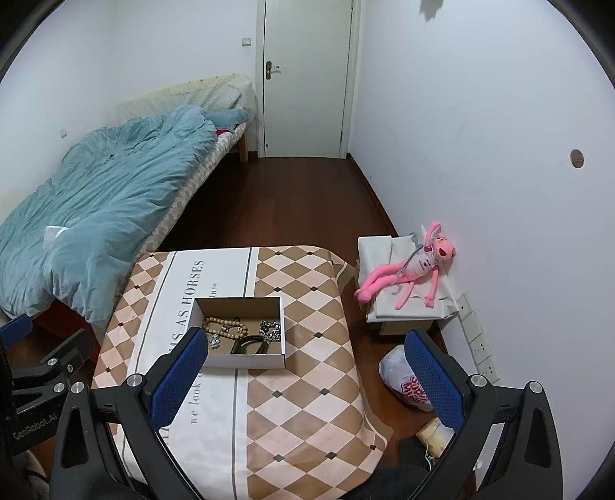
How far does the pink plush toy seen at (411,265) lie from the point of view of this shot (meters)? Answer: ~0.876 m
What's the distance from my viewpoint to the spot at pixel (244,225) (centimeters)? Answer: ~144.9 cm
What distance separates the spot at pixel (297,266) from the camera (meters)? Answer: ~0.598 m
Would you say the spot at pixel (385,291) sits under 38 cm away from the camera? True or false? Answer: false
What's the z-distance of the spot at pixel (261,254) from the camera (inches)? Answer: ~24.5 in
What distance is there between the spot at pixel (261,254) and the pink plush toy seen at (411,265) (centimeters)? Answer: ~59.4 cm
